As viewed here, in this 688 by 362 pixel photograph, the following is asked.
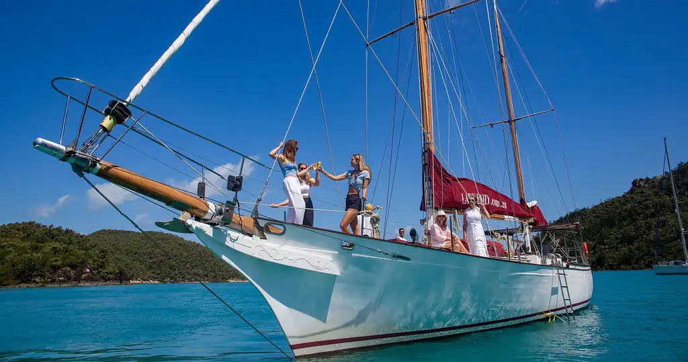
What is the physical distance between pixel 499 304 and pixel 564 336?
173 centimetres

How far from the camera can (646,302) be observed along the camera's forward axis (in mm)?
19984

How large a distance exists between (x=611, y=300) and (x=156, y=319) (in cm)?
2424

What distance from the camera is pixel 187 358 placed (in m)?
8.69

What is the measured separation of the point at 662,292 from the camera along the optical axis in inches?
1045

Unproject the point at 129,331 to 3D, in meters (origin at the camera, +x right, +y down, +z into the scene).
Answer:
(-7.89, 5.53, 14.85)

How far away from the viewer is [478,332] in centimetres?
1000

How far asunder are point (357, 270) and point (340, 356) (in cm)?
155

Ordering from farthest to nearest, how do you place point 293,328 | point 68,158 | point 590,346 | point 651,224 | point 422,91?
1. point 651,224
2. point 422,91
3. point 590,346
4. point 293,328
5. point 68,158

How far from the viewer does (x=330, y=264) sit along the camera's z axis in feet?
23.0

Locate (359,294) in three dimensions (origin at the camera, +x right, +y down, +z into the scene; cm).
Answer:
(27, 204, 724)

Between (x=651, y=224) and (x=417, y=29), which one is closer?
(x=417, y=29)

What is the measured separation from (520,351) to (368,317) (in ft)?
10.9

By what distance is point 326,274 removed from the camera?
7.01 m

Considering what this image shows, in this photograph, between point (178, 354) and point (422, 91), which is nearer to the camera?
point (178, 354)

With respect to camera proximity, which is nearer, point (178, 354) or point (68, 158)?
point (68, 158)

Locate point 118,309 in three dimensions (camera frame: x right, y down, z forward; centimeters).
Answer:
(-1482, 844, 2656)

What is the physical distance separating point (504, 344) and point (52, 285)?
7950 cm

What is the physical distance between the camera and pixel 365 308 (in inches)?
289

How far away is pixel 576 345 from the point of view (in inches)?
348

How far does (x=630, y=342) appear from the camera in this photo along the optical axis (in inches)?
364

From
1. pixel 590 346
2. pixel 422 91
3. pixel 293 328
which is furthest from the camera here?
pixel 422 91

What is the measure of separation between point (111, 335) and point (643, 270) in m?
94.4
